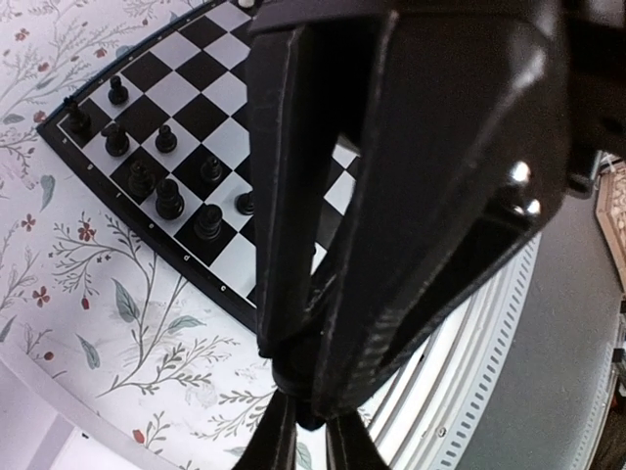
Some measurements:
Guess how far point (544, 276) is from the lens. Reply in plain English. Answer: The estimated depth of point (544, 276) from the camera is 37 cm.
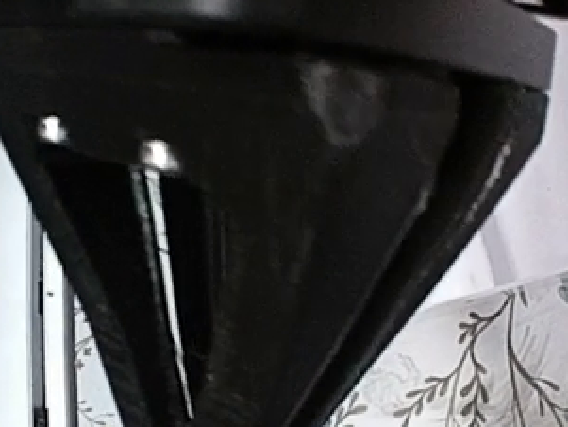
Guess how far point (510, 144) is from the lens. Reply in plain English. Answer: The estimated depth of point (510, 144) from the camera is 8 cm.
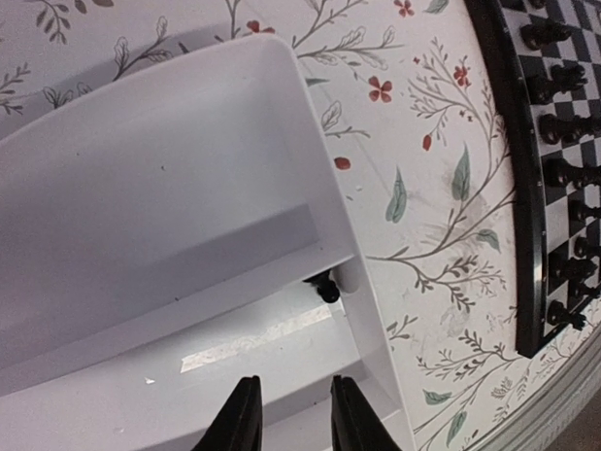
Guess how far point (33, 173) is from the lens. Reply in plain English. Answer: The estimated depth of point (33, 173) from the camera is 11 cm.
